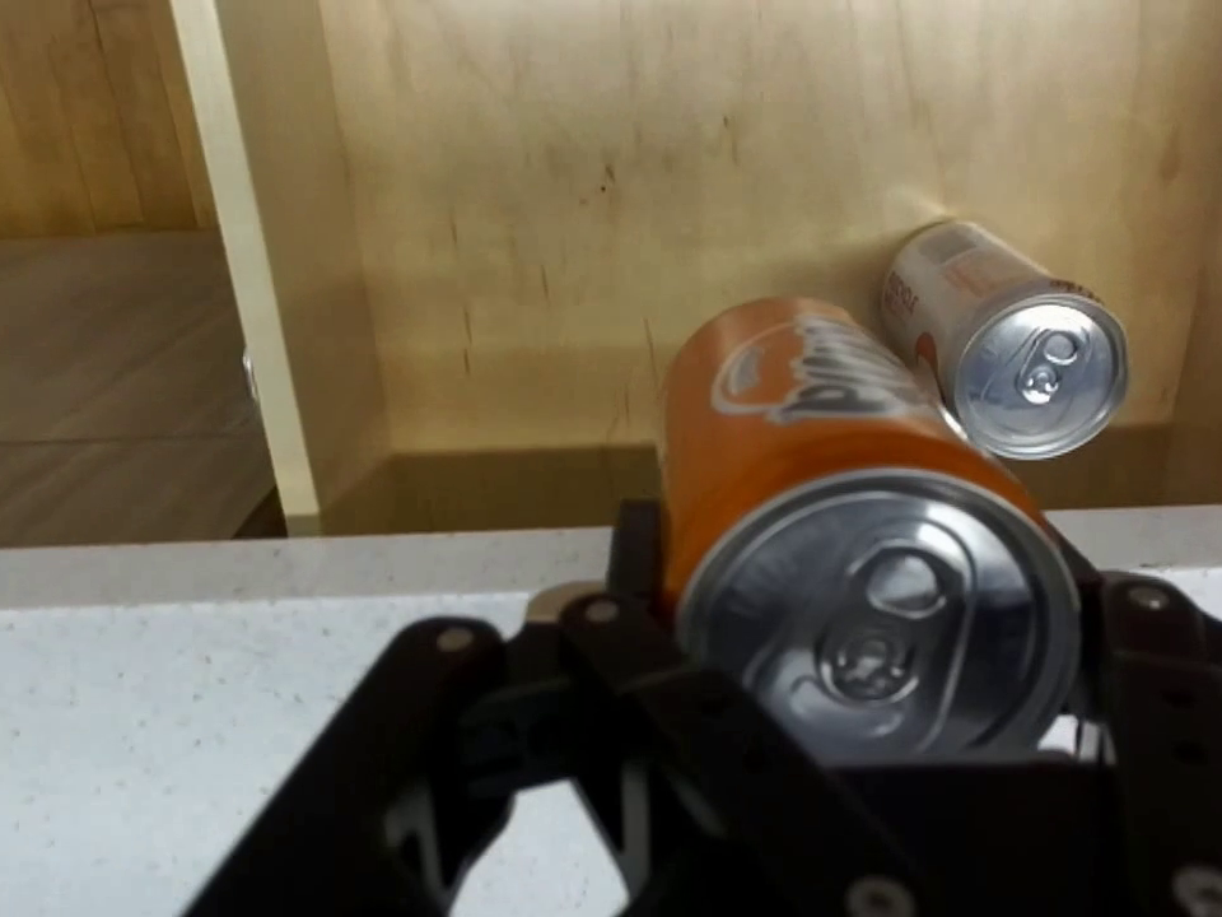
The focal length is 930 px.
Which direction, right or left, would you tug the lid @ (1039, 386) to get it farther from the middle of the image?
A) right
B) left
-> A
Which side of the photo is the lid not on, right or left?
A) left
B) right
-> A
